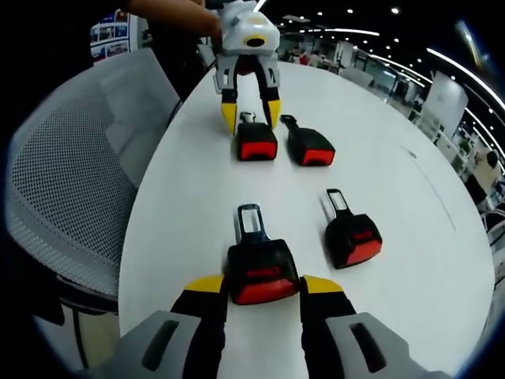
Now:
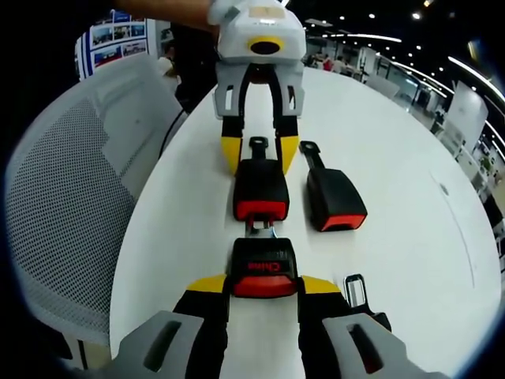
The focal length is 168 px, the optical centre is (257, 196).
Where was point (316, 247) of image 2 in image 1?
[299, 177]
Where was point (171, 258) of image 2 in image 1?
[186, 190]
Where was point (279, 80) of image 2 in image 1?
[262, 64]
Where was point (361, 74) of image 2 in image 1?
[338, 67]
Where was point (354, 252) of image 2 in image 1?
[331, 181]
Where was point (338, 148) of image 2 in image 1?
[312, 120]
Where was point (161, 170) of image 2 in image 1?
[168, 137]
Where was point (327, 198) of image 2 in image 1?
[303, 140]
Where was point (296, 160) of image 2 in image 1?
[278, 126]
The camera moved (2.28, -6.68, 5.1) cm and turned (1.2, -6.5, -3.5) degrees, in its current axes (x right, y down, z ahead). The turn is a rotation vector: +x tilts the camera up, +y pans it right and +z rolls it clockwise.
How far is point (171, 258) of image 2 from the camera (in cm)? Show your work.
Same point in image 1: (186, 190)
Lens distortion: too large to triangulate
Estimated depth ≈ 13.8 cm
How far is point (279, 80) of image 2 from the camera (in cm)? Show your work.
Same point in image 1: (262, 64)
Lens distortion: too large to triangulate
Estimated depth ≈ 14.7 cm
